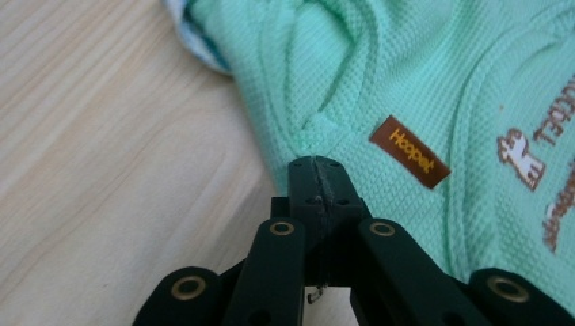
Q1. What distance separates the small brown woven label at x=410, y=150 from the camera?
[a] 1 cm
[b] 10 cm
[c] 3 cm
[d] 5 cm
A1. [b]

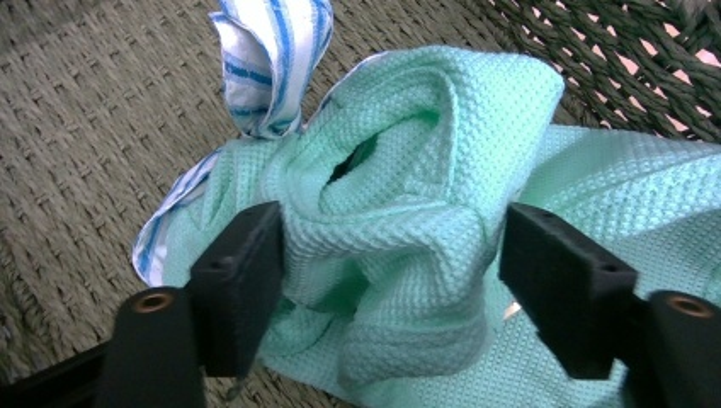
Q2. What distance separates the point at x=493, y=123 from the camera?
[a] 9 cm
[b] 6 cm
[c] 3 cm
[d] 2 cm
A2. [a]

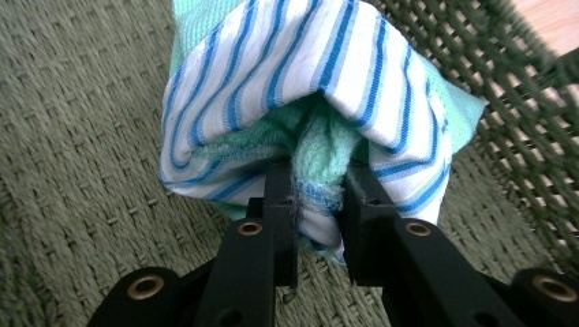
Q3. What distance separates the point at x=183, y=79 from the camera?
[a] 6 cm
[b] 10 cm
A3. [b]

